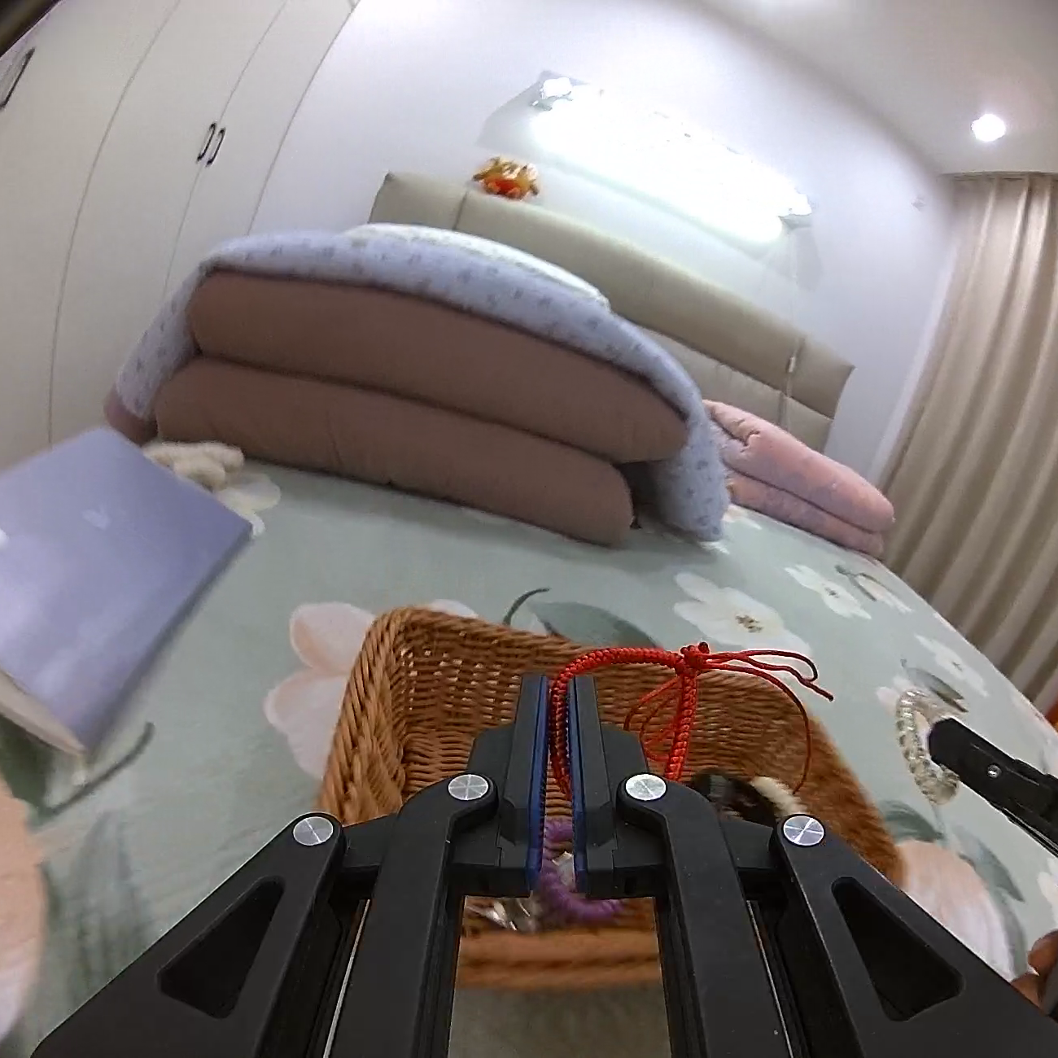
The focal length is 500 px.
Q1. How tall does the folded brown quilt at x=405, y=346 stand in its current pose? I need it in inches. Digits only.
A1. 8.0

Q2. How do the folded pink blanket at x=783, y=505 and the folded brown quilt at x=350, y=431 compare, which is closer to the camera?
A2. folded brown quilt

